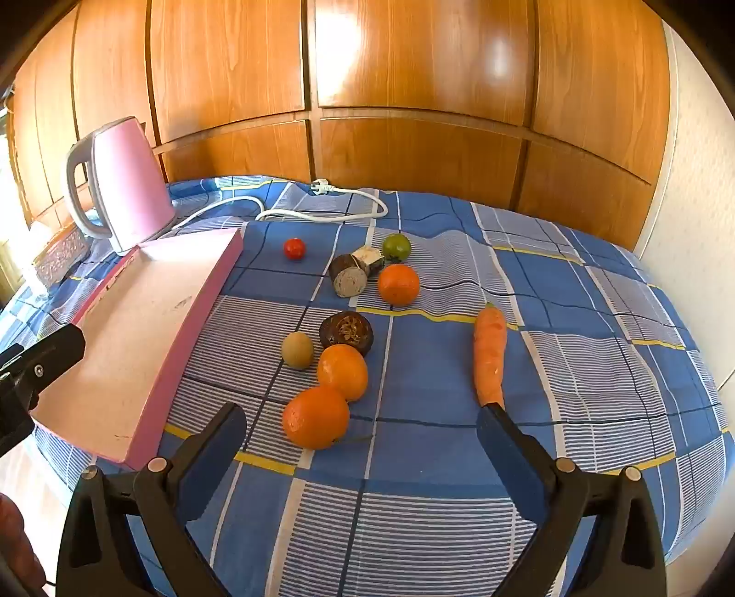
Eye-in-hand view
**Could you figure out which of the surface at (483, 271) and the surface at (563, 405) is farther away? Reply in plain English.**
the surface at (483, 271)

**How much distance separates the camera from the surface at (515, 289)? Reply in plain English.**
Somewhere near 11.2 inches.

**How much farther from the camera is the surface at (362, 367) than the surface at (269, 511)? Reply in plain English.**
2.1 inches more distance.

**Tell me which of the surface at (389, 562) and the surface at (181, 401) is more distant from the lens. Reply in plain English.**
The surface at (181, 401) is further away.

**What's the length of the vector from the surface at (563, 405) to the surface at (515, 289)? Reply in plain English.**
It comes to 5.9 inches.

